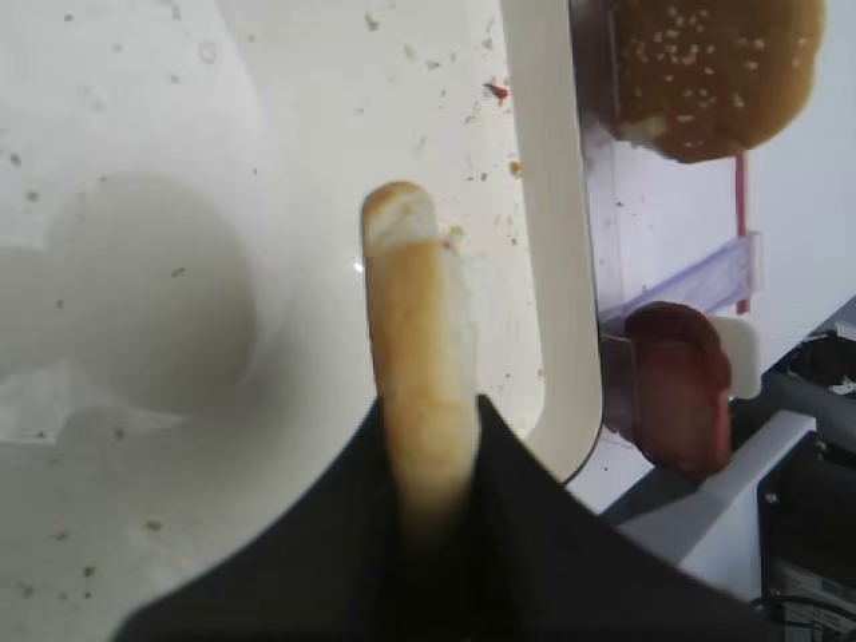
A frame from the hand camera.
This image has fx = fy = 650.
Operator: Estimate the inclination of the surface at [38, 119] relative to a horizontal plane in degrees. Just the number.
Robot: 0
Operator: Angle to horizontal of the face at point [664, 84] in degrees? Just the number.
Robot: 88
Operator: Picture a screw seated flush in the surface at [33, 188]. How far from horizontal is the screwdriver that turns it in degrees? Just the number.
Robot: 88
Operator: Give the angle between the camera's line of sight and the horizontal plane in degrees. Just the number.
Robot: 48
